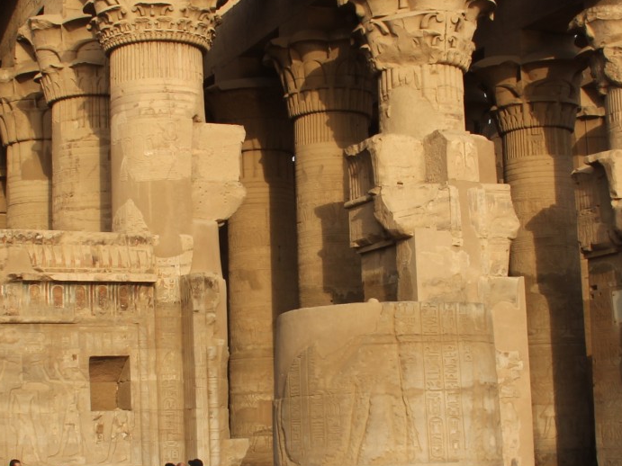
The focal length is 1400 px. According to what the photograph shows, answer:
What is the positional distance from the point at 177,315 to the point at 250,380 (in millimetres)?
5776

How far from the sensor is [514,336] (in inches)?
700

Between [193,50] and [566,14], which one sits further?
[566,14]

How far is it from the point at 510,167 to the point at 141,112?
29.4 ft

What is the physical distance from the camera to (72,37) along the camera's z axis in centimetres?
1997

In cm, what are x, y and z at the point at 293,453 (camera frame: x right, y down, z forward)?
(-7, 95, 597)

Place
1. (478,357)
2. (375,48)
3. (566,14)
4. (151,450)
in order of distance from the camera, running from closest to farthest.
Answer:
(478,357), (151,450), (375,48), (566,14)

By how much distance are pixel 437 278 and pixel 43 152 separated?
834 centimetres

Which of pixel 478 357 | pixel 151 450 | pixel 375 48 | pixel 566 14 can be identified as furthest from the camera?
pixel 566 14

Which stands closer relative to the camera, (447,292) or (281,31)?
(447,292)

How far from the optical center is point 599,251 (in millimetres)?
20917

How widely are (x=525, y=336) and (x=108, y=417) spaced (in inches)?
215

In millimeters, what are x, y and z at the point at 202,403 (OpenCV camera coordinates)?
(-1230, 1941, 15817)

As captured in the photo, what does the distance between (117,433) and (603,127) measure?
13.2 metres

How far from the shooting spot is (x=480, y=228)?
17546 mm

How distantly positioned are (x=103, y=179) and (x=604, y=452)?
835 cm

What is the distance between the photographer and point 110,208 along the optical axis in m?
19.4

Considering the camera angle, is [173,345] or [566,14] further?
[566,14]

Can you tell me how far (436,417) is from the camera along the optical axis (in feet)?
19.3

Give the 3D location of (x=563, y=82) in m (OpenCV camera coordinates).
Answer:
(4.42, -2.63, 24.62)

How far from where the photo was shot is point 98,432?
15618mm

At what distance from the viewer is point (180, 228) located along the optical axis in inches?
675

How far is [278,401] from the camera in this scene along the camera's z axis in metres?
6.14
